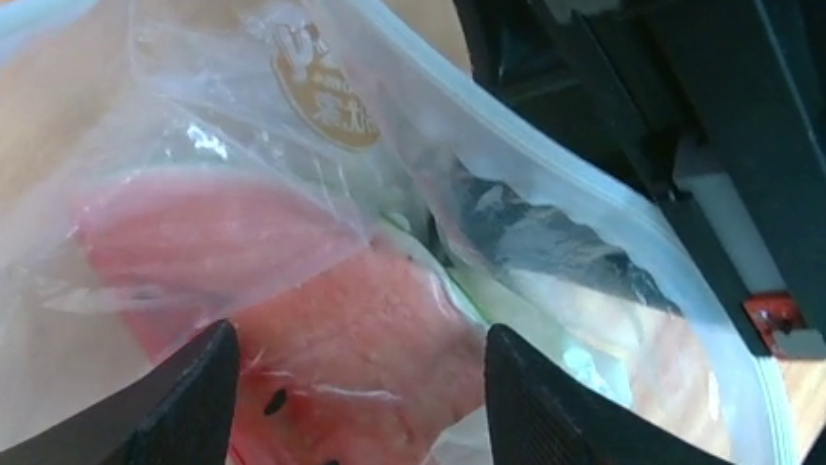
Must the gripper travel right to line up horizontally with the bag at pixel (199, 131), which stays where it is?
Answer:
no
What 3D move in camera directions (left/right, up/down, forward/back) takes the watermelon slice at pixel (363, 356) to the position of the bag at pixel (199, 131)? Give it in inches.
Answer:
1.6 to the left, 2.1 up and 0.4 forward
